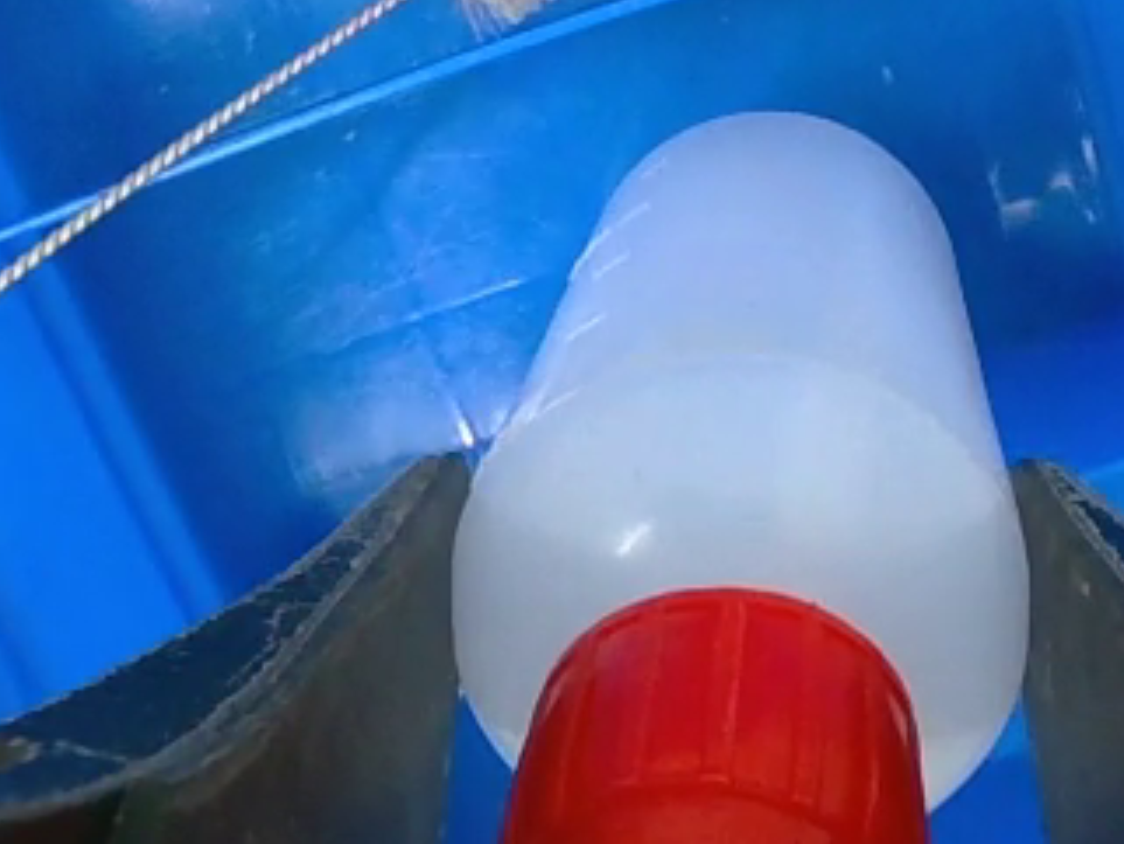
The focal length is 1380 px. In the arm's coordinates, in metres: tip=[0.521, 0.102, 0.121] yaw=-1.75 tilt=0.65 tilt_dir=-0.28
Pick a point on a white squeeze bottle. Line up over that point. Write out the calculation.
White squeeze bottle: pixel (744, 562)
Going straight down, the gripper lands at: (746, 491)
Gap right in the picture ≈ -0.002 m
Gap up in the picture ≈ 0.007 m (measured parallel to the ground, though from here the point appears below the landing spot)
Picture right, in the arm's axes = (cos(yaw), sin(yaw)) = (cos(-1.75), sin(-1.75)) = (-0.178, -0.984)
Picture up, in the arm's axes = (-sin(yaw), cos(yaw)) = (0.984, -0.178)
Move = gap right × picture right + gap up × picture up = -0.002 × (-0.178, -0.984) + 0.007 × (0.984, -0.178) = (0.007, 0.001) m
New position = tip + move = (0.521, 0.102) + (0.007, 0.001) = (0.528, 0.103) m
Distance to move = √(0.007² + 0.001²) = 0.007 m
Lined up before the move (within 0.02 m)? 0.007 < 0.02, so yes
